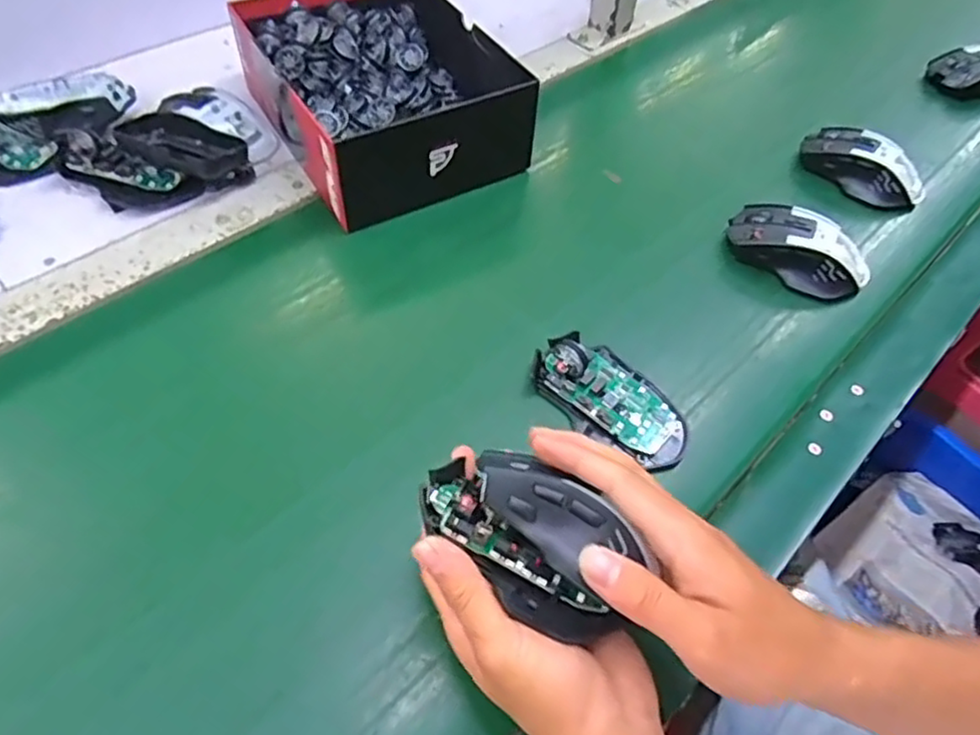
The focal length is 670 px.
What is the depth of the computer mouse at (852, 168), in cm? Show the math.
Endpoints: (805, 136), (923, 195)
True size ≈ 12.6 cm
Apparent size = √((923 − 805)² + (195 − 136)²) = 132 px
Depth = focal length × true size ÷ apparent size = 670 × 12.6 ÷ 132 = 64.0 cm
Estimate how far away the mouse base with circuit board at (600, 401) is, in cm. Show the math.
Endpoints: (536, 351), (680, 463)
True size ≈ 12.5 cm
Apparent size = √((680 − 536)² + (463 − 351)²) = 182 px
Depth = focal length × true size ÷ apparent size = 670 × 12.5 ÷ 182 = 46.0 cm
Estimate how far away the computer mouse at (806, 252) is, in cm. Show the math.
Endpoints: (737, 213), (866, 286)
True size ≈ 12.3 cm
Apparent size = √((866 − 737)² + (286 − 213)²) = 148 px
Depth = focal length × true size ÷ apparent size = 670 × 12.3 ÷ 148 = 55.7 cm
